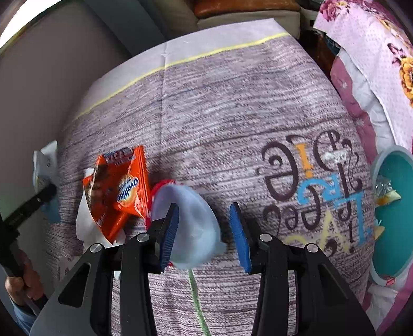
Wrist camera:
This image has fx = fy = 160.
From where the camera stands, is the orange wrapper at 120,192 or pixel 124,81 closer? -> The orange wrapper at 120,192 is in front.
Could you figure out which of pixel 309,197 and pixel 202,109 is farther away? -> The farther one is pixel 202,109.
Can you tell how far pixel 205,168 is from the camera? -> It's 15.0 centimeters away.
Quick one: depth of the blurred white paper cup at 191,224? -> The blurred white paper cup at 191,224 sits about 12.2 centimeters away.
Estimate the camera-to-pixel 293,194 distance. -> 12.1 centimeters.
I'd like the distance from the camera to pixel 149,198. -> 12.4 centimeters from the camera.
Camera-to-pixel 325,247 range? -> The depth is 9.5 centimeters.
